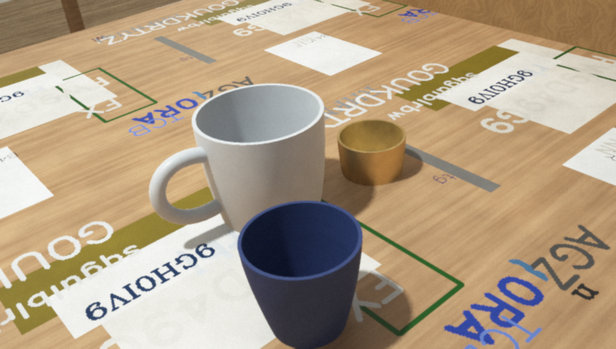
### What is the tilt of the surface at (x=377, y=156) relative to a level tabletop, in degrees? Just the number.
89

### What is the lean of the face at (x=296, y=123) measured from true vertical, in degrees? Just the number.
4

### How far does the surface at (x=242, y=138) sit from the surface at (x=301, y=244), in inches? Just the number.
4.9

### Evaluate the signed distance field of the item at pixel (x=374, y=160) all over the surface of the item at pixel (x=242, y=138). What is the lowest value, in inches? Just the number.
0.8

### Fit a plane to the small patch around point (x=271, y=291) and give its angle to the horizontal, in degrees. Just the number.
83

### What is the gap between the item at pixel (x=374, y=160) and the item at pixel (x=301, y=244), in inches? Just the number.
4.0

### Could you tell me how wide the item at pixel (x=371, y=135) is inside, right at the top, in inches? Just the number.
1.8

